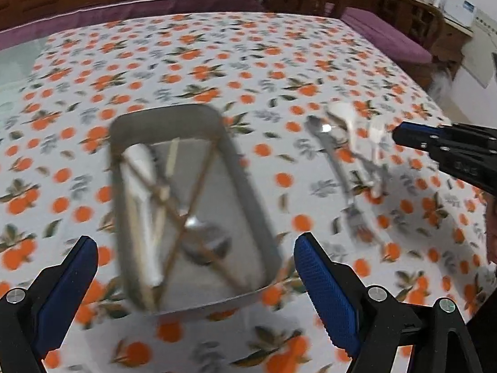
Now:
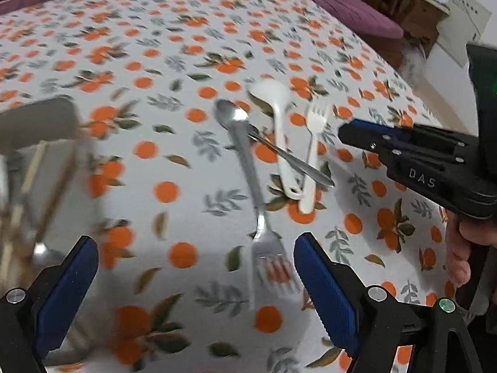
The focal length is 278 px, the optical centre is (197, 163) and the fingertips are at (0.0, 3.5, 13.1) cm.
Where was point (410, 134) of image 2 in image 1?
[451, 133]
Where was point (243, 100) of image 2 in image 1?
[323, 117]
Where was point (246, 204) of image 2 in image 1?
[338, 190]
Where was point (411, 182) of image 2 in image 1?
[457, 172]
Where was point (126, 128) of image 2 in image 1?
[243, 133]
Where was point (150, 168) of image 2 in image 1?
[269, 163]
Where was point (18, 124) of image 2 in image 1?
[159, 122]
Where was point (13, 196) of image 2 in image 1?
[158, 180]
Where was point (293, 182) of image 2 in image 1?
[366, 176]
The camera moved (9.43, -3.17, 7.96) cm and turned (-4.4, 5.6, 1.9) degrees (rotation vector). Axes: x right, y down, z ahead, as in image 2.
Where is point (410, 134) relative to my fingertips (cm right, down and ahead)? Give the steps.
Match in image 1: (451, 133)
Lens distortion: too large to triangulate
Depth ≈ 18.4 cm
Right of the camera ≈ 18.1 cm
Down from the camera ≈ -2.5 cm
Offset = (right, down, depth) - fingertips = (18.1, -2.5, 18.4) - (0.0, 3.5, 13.1) = (18.1, -6.0, 5.3) cm
Between the fingers? no
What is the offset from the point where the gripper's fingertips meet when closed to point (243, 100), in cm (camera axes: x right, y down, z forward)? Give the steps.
Match in image 1: (323, 117)
Lens distortion: too large to triangulate
Depth ≈ 30.9 cm
Right of the camera ≈ 5.3 cm
Down from the camera ≈ -7.1 cm
Offset = (right, down, depth) - fingertips = (5.3, -7.1, 30.9) - (0.0, 3.5, 13.1) = (5.3, -10.6, 17.8) cm
Between the fingers? no
